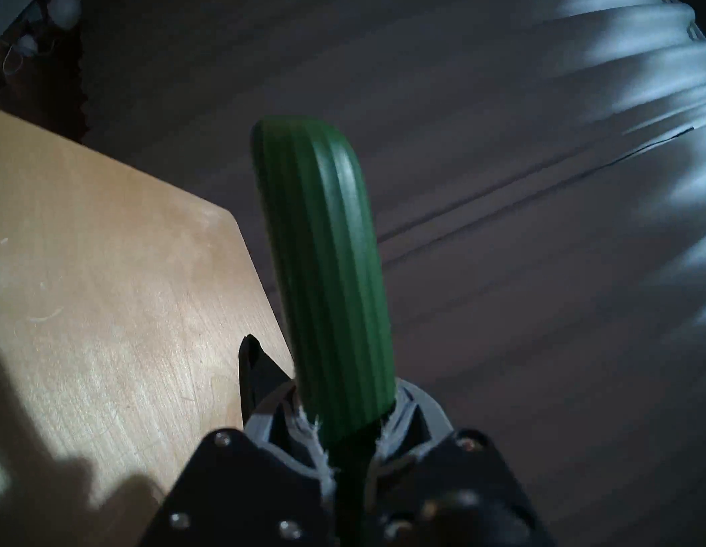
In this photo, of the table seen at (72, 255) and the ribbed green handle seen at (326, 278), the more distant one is the table.
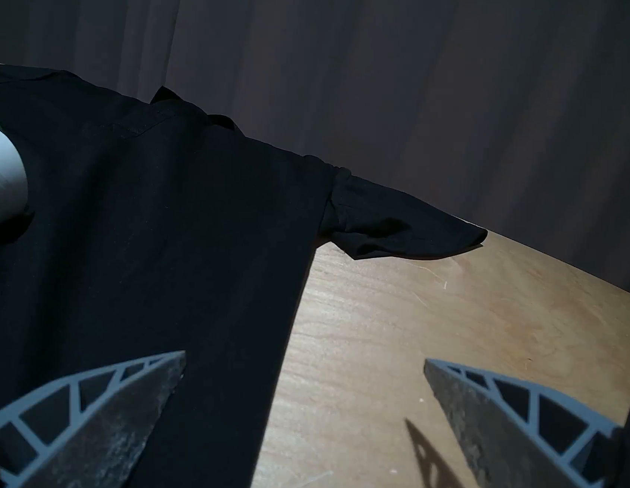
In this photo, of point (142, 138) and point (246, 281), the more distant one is point (142, 138).
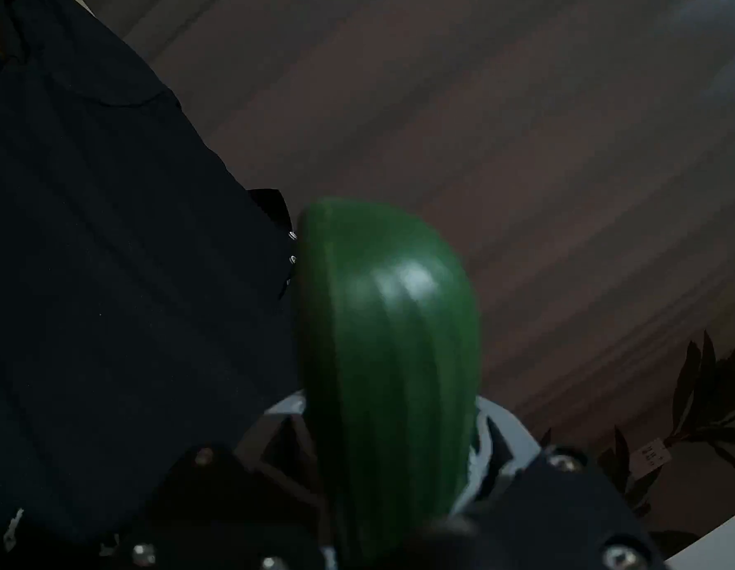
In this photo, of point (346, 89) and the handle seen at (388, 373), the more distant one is point (346, 89).
